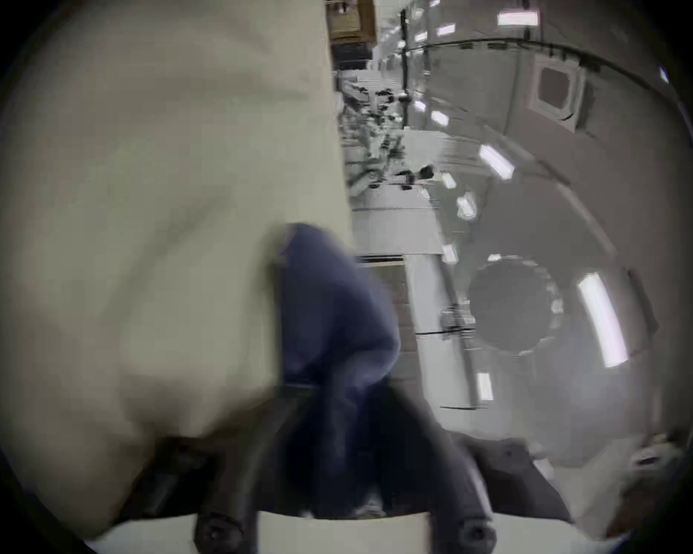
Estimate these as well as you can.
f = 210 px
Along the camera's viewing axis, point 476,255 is 705 cm out.
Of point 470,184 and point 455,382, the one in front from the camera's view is point 455,382.
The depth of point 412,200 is 363 cm.
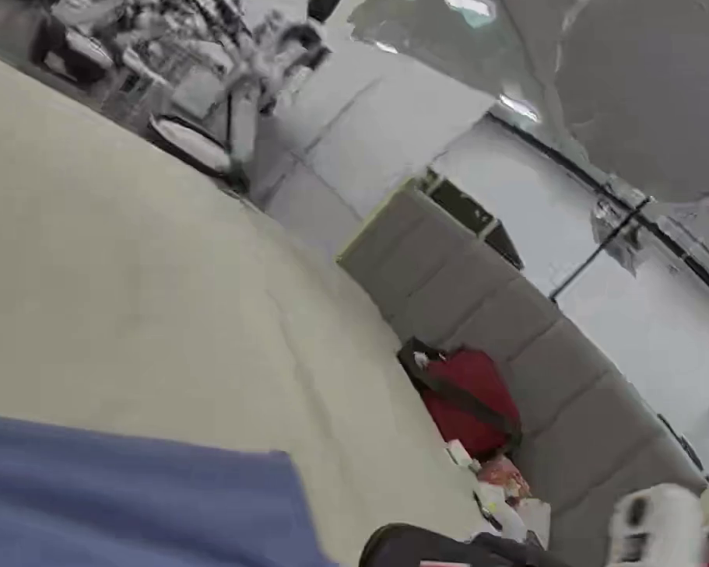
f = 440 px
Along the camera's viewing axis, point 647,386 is 533 cm out.
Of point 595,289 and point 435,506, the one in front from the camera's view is point 435,506.
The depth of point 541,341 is 92 cm.
